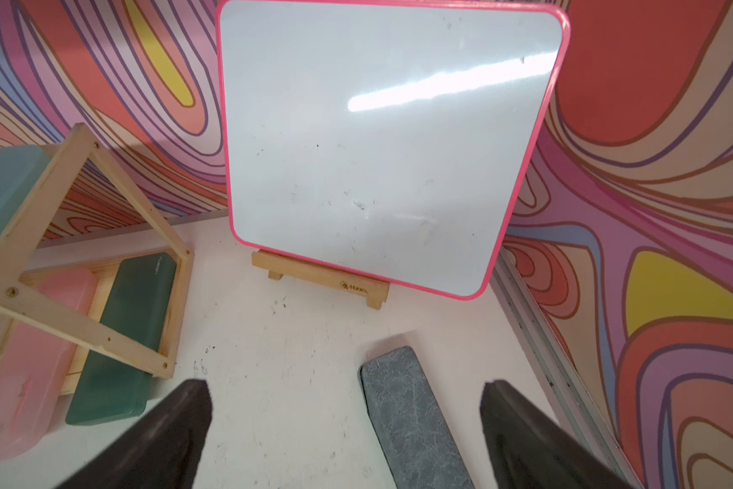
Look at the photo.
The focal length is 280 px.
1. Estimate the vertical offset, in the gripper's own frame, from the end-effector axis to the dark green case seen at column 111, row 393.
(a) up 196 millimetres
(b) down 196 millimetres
(b) down 196 millimetres
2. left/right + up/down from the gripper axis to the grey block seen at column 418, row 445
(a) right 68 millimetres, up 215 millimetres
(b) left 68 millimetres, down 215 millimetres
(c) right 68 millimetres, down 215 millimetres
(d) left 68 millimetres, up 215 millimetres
(c) right 68 millimetres, down 215 millimetres
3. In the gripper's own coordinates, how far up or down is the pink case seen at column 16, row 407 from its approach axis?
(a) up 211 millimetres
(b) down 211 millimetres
(b) down 211 millimetres
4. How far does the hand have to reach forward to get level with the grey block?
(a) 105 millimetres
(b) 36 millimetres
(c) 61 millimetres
(a) 105 millimetres
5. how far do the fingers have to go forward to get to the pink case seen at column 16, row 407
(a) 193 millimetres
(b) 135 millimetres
(b) 135 millimetres
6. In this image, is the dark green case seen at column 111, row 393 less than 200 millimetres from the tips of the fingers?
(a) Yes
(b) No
(b) No
